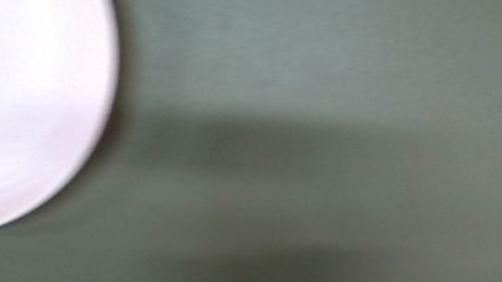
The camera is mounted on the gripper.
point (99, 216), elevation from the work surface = 0.0 inches
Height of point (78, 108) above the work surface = 0.6 inches
